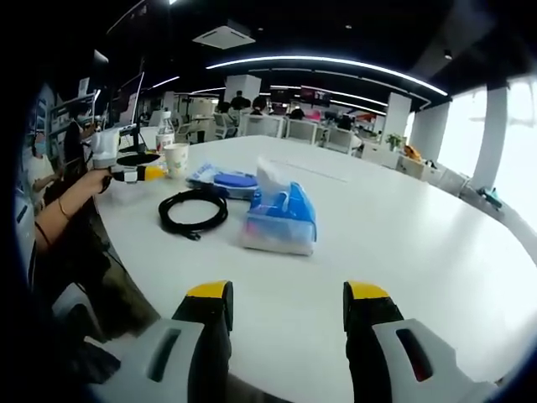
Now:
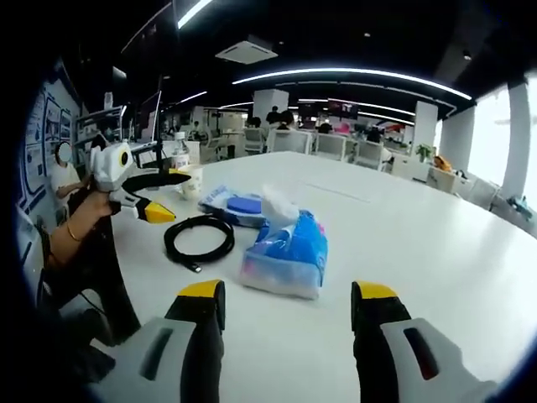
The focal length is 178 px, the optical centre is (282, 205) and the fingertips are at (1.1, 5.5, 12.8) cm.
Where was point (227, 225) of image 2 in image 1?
[219, 198]
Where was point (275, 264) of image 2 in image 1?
[275, 222]
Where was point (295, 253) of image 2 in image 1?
[293, 213]
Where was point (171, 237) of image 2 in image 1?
[165, 210]
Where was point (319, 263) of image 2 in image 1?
[314, 220]
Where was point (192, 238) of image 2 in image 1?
[185, 210]
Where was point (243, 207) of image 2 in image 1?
[232, 182]
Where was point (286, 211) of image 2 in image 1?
[279, 179]
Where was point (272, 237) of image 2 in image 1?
[269, 201]
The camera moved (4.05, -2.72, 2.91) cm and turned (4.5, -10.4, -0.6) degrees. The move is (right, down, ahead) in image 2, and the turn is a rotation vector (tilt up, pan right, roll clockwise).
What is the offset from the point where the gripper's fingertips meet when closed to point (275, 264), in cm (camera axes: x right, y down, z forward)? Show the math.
Same point in image 1: (275, 222)
Lens distortion: small
Without the rotation = (275, 222) rotated by (-4.5, 10.4, 0.6) degrees = (307, 237)
Parallax in x = 307 − 275 = 32 px
Pixels from centre = 307 − 282 = 25 px
Depth = (focal length × move right − pixels from centre × move ahead) ÷ parallax = (178 × 4.05 − 25 × 2.91) ÷ 32 = (720.9 − 72.75) ÷ 32 = 648.15 ÷ 32 = 20.3 cm
Right of the camera ≈ -0.9 cm
Down from the camera ≈ 6.9 cm
Offset = (right, down, depth) − fingertips = (-0.9, 6.9, 20.3) − (1.1, 5.5, 12.8) = (-2.0, 1.4, 7.5) cm
Between the fingers? no
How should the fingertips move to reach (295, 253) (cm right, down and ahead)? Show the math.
Same point in image 1: (293, 213)
Lens distortion: small
Without the rotation = (293, 213) rotated by (-4.5, 10.4, 0.6) degrees = (326, 228)
Parallax in x = 326 − 295 = 31 px
Pixels from centre = 326 − 282 = 44 px
Depth = (focal length × move right − pixels from centre × move ahead) ÷ parallax = (178 × 4.05 − 44 × 2.91) ÷ 31 = (720.9 − 128.04) ÷ 31 = 592.86 ÷ 31 = 19.1 cm
Right of the camera = (x − centre x) × depth ÷ focal length = (295 − 282) × 19.1 ÷ 178 = 1.4 cm
Down from the camera = (y − centre y) × depth ÷ focal length = (253 − 205) × 19.1 ÷ 178 = 5.2 cm
Offset = (right, down, depth) − fingertips = (1.4, 5.2, 19.1) − (1.1, 5.5, 12.8) = (0.3, -0.3, 6.3) cm
Between the fingers? no
